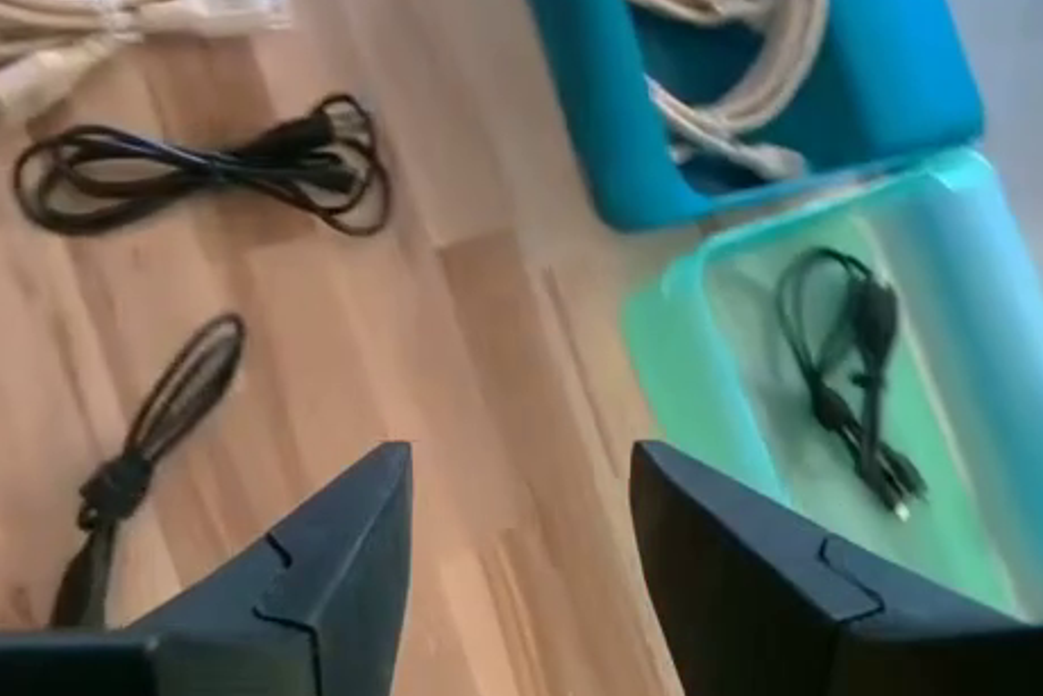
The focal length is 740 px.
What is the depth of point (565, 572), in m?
0.31
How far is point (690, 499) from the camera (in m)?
0.08
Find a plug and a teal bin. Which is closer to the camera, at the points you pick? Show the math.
Plug: pixel (234, 10), depth ≈ 27.8 cm
Teal bin: pixel (1021, 533), depth ≈ 37.5 cm
Compare the depths: 27.8 < 37.5
Closer: plug
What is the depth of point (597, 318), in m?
0.33
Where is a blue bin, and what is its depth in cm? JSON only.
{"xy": [885, 107], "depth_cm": 37.7}
